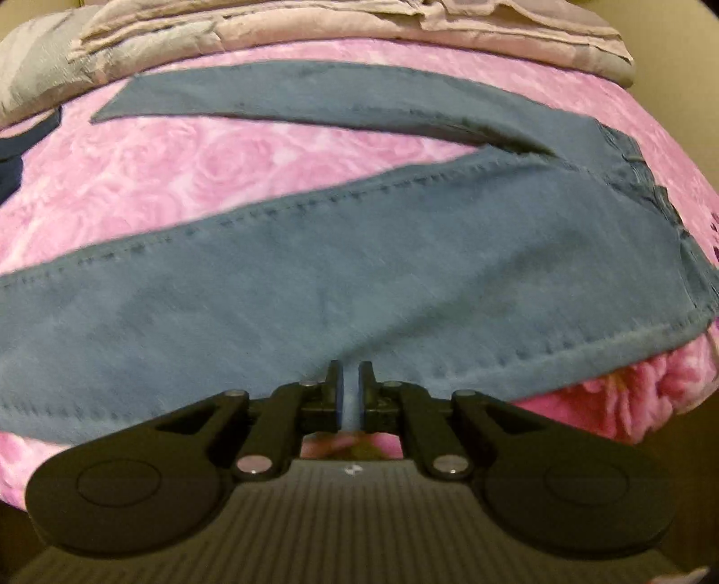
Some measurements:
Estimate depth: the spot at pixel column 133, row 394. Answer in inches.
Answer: It's roughly 6.9 inches from the lens.
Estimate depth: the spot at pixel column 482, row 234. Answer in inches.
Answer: It's roughly 10.1 inches from the lens.
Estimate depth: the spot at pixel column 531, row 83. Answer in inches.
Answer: It's roughly 20.1 inches from the lens.
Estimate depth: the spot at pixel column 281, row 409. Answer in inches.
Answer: It's roughly 3.4 inches from the lens.
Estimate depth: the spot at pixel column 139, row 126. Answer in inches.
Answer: It's roughly 14.1 inches from the lens.
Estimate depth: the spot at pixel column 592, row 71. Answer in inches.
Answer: It's roughly 24.2 inches from the lens.
